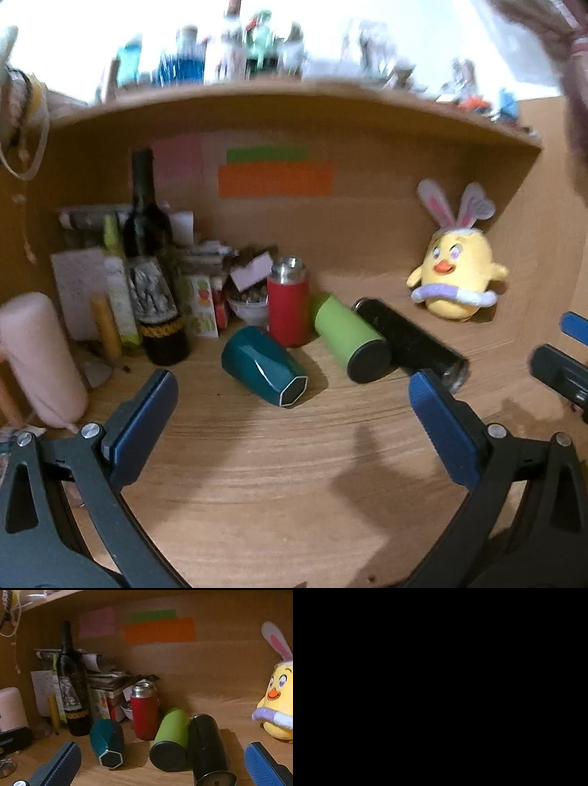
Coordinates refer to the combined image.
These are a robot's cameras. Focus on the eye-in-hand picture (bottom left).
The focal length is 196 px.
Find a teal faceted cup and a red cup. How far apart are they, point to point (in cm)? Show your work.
Teal faceted cup: at (107, 742), depth ~ 34.1 cm
Red cup: at (145, 712), depth ~ 42.7 cm
Difference across the image ~ 7.9 cm
Depth difference = 42.7 - 34.1 = 8.6 cm
Total distance = sqrt(difference across the image**2 + depth difference**2) = sqrt(7.9**2 + 8.6**2) = 11.7 cm
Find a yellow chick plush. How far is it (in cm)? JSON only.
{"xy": [290, 701], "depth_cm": 32.3}
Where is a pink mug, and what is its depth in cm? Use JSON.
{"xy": [9, 709], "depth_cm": 36.0}
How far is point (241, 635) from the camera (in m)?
0.462
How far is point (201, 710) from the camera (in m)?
0.552
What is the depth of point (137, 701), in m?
0.422
